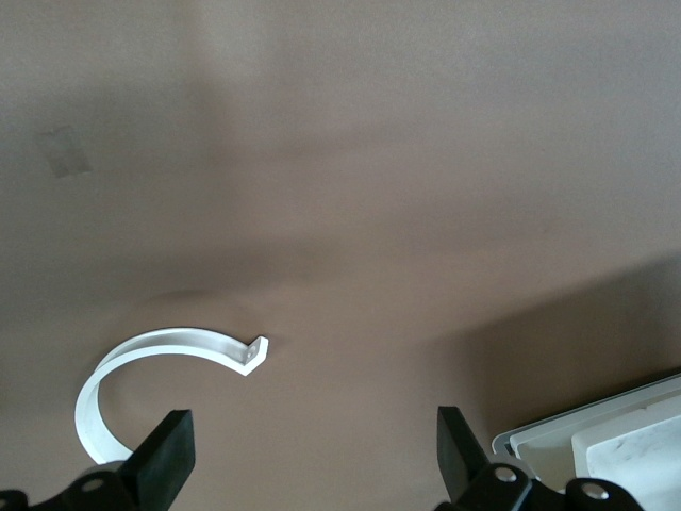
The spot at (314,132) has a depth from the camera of 28.4 centimeters.
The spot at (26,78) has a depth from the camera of 24.9 centimeters.
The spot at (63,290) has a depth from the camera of 30.6 centimeters.
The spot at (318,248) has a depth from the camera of 31.9 centimeters.
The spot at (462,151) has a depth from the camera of 30.4 centimeters.
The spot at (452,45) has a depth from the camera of 27.4 centimeters.
